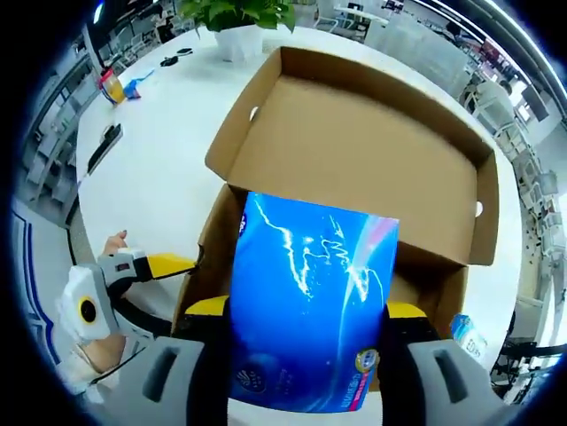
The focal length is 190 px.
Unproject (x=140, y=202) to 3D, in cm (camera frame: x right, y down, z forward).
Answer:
(-27.6, -2.4, 23.6)

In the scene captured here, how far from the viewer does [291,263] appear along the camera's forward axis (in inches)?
3.27

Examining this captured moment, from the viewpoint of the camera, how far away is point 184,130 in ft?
0.955

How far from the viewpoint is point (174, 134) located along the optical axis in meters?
0.287

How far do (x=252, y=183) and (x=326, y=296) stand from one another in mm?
118

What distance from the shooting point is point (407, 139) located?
165 mm

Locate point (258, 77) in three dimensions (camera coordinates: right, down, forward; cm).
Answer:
(-4.0, -13.5, 14.2)

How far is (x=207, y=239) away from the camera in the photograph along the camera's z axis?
0.151m

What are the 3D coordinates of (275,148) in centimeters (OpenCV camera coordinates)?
(-2.2, -6.3, 16.5)

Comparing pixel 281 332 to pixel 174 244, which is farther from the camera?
pixel 174 244

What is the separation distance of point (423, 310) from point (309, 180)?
23.1 cm

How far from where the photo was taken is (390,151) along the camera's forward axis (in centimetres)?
16.4

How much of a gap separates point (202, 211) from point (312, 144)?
7.05 inches

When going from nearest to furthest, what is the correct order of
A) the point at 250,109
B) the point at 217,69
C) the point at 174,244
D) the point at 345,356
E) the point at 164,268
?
the point at 345,356 < the point at 164,268 < the point at 250,109 < the point at 174,244 < the point at 217,69

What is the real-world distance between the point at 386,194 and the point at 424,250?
0.232ft

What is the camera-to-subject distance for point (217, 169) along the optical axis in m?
0.145

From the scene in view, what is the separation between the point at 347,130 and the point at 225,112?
27.1 centimetres

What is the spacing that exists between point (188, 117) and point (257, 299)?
39.8 cm

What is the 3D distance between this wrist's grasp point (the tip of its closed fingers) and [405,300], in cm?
17.6

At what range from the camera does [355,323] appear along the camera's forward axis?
78mm

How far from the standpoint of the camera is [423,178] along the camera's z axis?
162mm

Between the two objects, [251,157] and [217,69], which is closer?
[251,157]

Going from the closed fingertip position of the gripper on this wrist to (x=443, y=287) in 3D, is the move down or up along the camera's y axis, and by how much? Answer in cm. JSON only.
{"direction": "down", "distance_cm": 3.6}

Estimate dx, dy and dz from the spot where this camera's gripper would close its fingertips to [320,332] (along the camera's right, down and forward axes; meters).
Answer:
(-0.001, -0.001, -0.052)

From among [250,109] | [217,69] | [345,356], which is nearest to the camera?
[345,356]

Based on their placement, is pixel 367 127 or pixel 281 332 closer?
pixel 281 332

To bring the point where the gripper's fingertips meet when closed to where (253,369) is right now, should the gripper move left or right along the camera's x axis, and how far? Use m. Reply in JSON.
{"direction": "left", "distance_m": 0.034}
